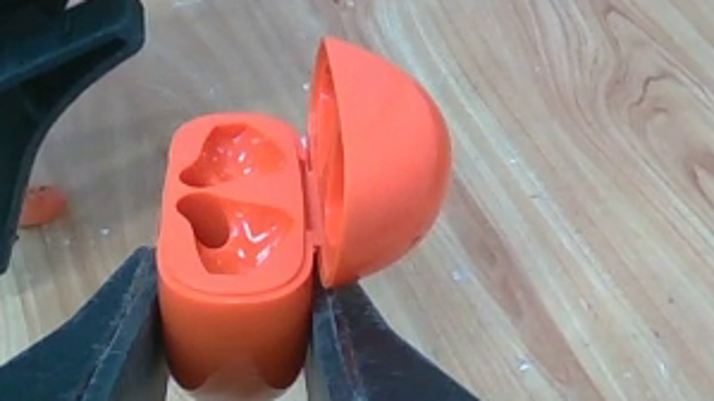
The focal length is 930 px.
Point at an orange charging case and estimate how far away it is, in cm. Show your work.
Position in the image: (268, 206)
Opposite edges: (164, 336), (399, 72)
Size in pixels = √((399 - 164)² + (336 - 72)²) = 353 px
True size ≈ 4.6 cm
Depth = focal length · true size / size in pixels = 930 · 4.6 / 353 = 12.1 cm
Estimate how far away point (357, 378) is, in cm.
9.3
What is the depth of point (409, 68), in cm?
39.1
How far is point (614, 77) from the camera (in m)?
0.38
